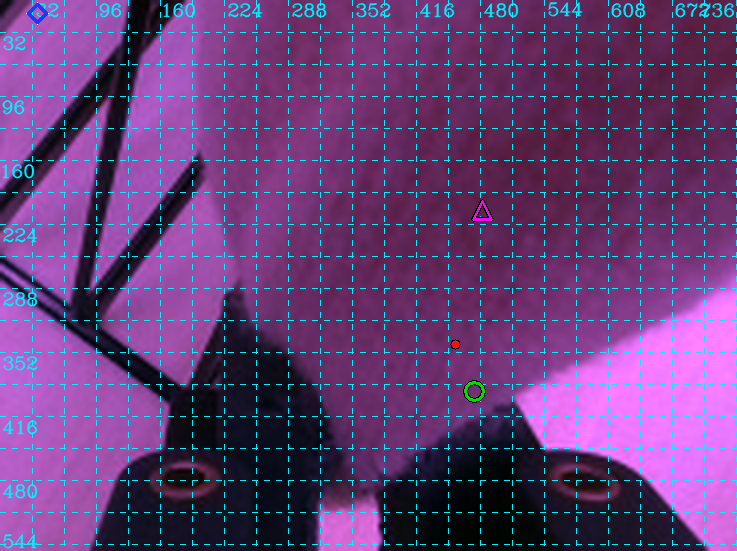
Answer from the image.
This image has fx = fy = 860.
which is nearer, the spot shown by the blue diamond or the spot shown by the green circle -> The closer one is the spot shown by the green circle.
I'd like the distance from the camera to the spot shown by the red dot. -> Around 3.0 inches.
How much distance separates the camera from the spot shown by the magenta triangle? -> About 2.7 inches.
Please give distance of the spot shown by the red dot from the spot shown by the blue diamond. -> I get 6.7 inches.
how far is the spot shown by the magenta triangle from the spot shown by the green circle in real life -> roughly 0.7 inches
